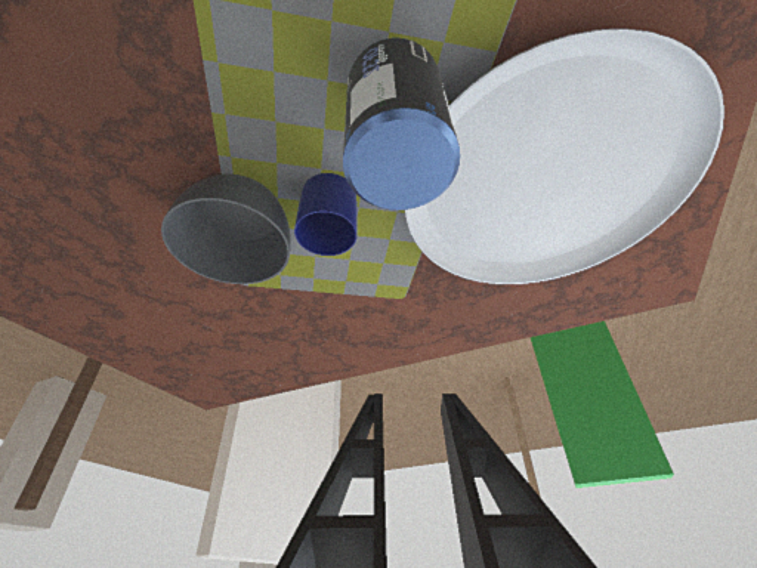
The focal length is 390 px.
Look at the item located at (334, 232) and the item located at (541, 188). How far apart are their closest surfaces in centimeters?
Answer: 4.7cm.
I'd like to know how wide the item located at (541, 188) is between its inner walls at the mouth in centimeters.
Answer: 27.4cm.
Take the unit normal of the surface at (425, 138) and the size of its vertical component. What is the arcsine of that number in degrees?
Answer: 90°.
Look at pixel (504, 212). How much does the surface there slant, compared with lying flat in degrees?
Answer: 0°.
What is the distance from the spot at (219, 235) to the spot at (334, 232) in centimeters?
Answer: 13.2cm.
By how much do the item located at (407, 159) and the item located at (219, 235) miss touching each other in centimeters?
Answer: 10.4cm.
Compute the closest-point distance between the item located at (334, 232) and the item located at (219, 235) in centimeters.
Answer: 1.0cm.
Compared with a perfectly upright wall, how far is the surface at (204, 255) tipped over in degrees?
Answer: 12°.
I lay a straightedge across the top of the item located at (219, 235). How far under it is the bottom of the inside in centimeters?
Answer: 5.1cm.
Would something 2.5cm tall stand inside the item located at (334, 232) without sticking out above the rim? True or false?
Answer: True.
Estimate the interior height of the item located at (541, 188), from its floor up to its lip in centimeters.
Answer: 1.5cm.
